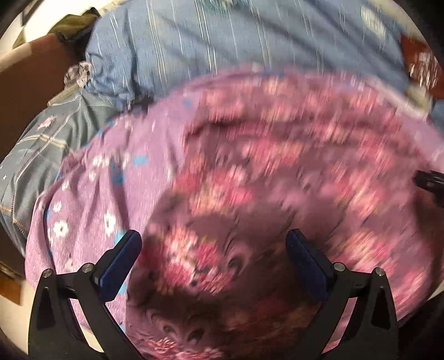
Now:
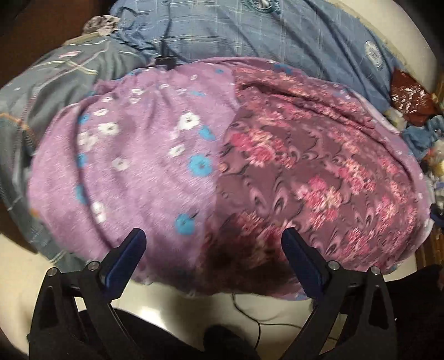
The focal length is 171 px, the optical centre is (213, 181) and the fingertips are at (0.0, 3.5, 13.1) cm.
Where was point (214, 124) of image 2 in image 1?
[139, 219]
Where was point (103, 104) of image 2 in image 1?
[60, 195]
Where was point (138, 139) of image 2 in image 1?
[77, 243]
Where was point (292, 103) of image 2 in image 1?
[269, 137]
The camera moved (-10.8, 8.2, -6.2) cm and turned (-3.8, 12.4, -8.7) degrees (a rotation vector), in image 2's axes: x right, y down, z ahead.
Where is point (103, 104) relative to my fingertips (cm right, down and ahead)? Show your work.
Same point in image 1: (60, 195)
Lens distortion: too large to triangulate
Estimated depth ≈ 19.0 cm
Right of the camera ≈ -15.9 cm
Down from the camera ≈ -11.0 cm
Offset = (right, down, depth) - fingertips = (-15.9, -11.0, 19.0) - (0.0, 3.5, 13.1) = (-15.9, -14.5, 5.9) cm
Would closing now pinch that exact spot? no
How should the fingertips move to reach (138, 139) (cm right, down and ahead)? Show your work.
Same point in image 1: (77, 243)
Lens distortion: too large to triangulate
Estimated depth ≈ 17.5 cm
Right of the camera ≈ -8.5 cm
Down from the camera ≈ -4.7 cm
Offset = (right, down, depth) - fingertips = (-8.5, -4.7, 17.5) - (0.0, 3.5, 13.1) = (-8.5, -8.2, 4.4) cm
Would closing now pinch that exact spot? no
